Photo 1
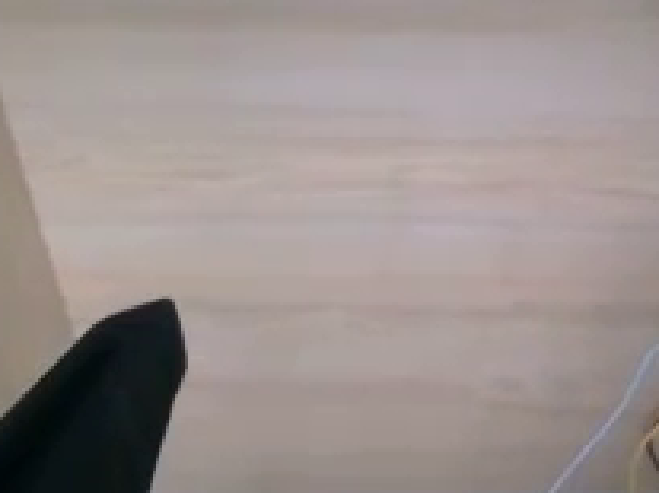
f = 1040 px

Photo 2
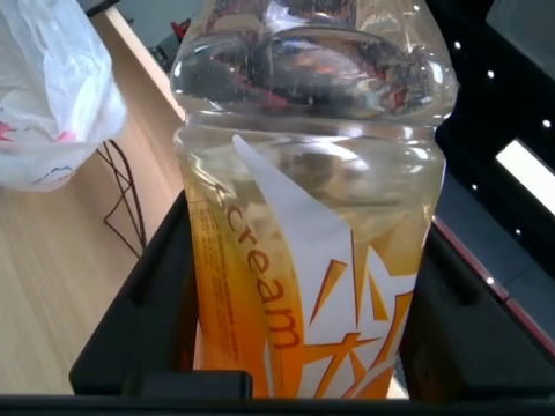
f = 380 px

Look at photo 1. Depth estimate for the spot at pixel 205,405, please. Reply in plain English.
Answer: About 1178 mm from the camera.
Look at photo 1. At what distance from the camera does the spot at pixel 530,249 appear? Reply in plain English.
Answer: 1020 mm from the camera.
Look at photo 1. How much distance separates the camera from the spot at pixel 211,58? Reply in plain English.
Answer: I'd estimate 916 mm.
